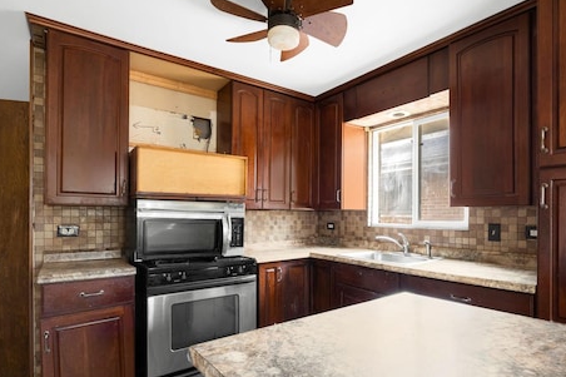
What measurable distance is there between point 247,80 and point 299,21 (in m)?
1.34

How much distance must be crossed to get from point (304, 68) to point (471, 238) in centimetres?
186

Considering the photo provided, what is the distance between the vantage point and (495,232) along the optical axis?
242 centimetres

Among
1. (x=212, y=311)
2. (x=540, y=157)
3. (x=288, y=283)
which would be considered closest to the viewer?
(x=540, y=157)

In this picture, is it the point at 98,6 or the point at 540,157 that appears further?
the point at 98,6

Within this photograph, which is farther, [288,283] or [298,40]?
[288,283]

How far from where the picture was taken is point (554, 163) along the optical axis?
1.61m

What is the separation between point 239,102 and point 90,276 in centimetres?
183

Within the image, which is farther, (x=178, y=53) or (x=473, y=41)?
(x=178, y=53)

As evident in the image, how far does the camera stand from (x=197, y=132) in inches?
128

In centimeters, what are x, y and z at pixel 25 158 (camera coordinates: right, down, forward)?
(-199, -22, 284)

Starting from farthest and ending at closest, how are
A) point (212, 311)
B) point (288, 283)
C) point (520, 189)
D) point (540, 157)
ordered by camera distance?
point (288, 283), point (212, 311), point (520, 189), point (540, 157)

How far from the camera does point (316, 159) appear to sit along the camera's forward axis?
141 inches

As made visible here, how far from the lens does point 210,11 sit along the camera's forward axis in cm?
216

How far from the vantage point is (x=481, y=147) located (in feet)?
7.13

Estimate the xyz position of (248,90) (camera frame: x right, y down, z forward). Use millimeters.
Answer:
(-298, -850, 3218)

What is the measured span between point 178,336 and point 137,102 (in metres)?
1.87

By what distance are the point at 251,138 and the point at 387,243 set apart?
1.57 m

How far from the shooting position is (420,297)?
125 cm

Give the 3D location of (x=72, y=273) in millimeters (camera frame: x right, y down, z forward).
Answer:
(-1189, 488, 2014)

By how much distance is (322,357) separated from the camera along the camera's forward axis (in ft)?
2.43

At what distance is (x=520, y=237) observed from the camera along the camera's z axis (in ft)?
7.51

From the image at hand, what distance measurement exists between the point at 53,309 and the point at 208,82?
210 cm
